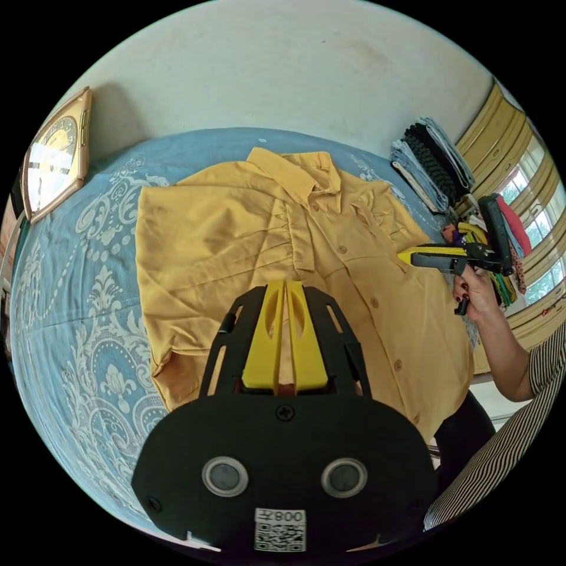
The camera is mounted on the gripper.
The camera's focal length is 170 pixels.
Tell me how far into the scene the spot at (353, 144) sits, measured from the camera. 60.0 cm.
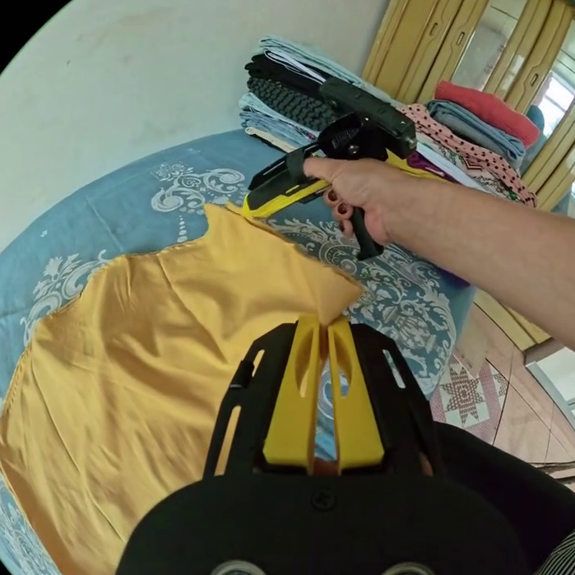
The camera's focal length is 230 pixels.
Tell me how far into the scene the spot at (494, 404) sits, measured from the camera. 81.8 cm.
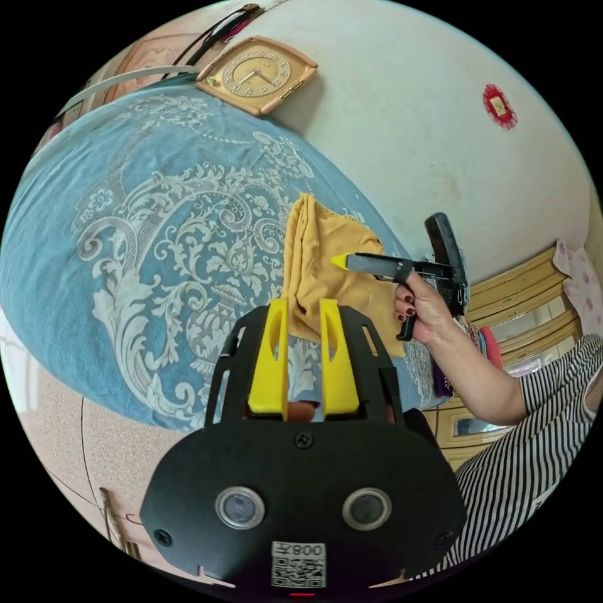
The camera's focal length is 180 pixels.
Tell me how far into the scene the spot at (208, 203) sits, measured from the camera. 22.1 cm.
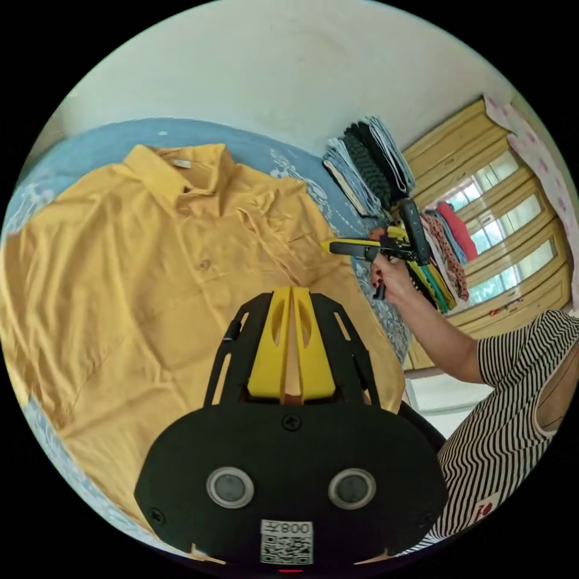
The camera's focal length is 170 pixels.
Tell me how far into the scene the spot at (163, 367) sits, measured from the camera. 14.3 cm.
